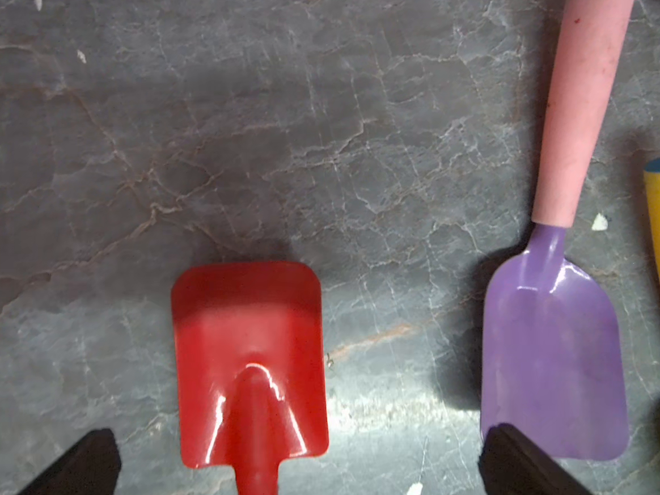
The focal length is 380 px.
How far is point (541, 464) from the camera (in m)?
0.077
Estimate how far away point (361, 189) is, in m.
0.187
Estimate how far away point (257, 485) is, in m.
0.172
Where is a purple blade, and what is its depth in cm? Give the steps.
Position in the image: (551, 343)
Edge pixels: (483, 340), (620, 343)
Size in the image = sqrt((620 - 483)^2 + (343 - 340)^2) = 137 px
True size: about 6.8 cm
Distance from the camera = focal length * true size / size in the image = 380 * 6.8 / 137 = 18.9 cm
